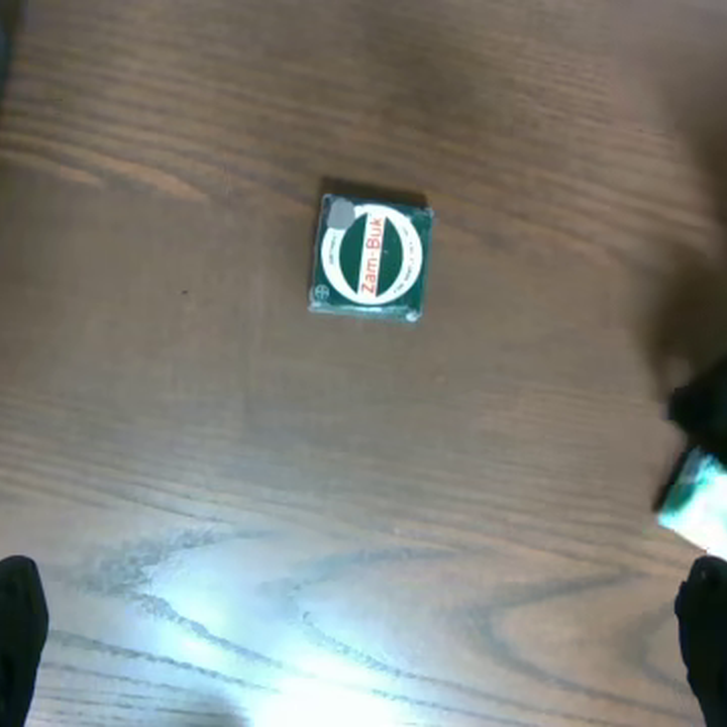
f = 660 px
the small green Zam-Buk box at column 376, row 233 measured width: 6cm
